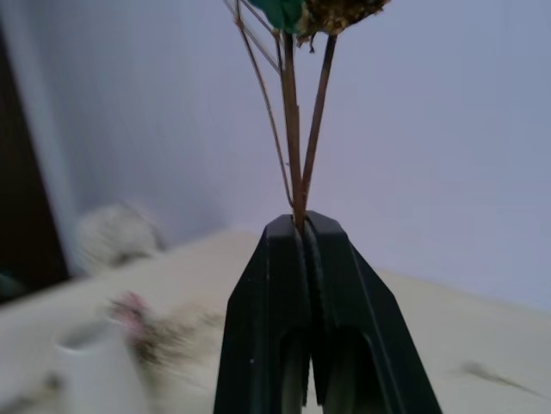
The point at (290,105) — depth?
About 88 millimetres.
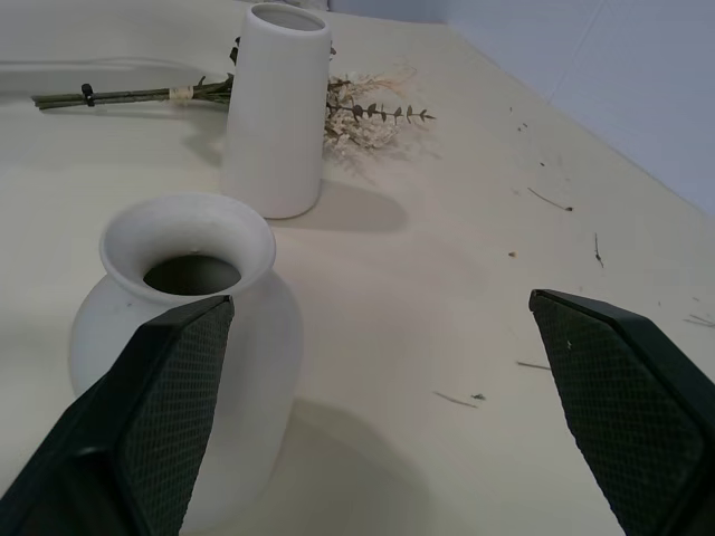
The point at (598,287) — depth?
About 380 millimetres.
